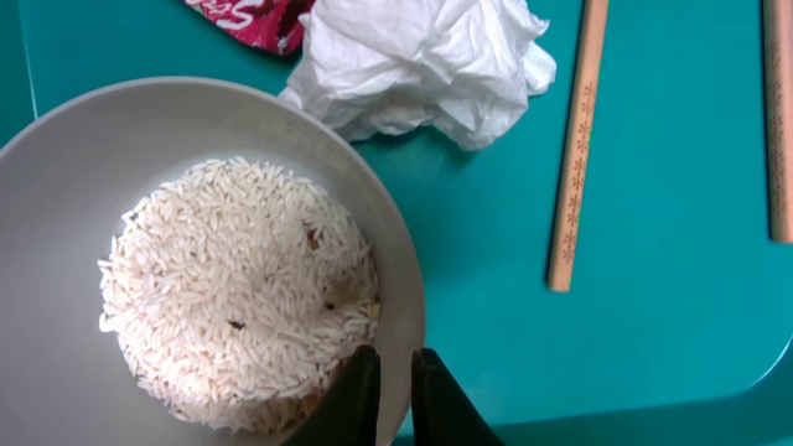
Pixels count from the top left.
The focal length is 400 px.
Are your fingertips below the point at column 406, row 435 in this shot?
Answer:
Nope.
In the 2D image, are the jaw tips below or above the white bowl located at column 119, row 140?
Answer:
In the 2D image, the jaw tips are below the white bowl located at column 119, row 140.
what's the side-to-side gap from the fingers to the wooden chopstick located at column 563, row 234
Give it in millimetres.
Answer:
59 mm right, approximately.
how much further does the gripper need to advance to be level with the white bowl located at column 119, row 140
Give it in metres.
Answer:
About 0.036 m, forward only.
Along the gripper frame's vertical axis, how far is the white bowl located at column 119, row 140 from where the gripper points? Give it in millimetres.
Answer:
It's 45 mm up in the gripper's frame.
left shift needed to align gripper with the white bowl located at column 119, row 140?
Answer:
yep
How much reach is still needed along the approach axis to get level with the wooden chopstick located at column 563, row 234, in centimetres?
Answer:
It's 5.5 cm.
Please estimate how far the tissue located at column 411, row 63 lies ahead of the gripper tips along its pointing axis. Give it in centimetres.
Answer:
2.8 cm forward.
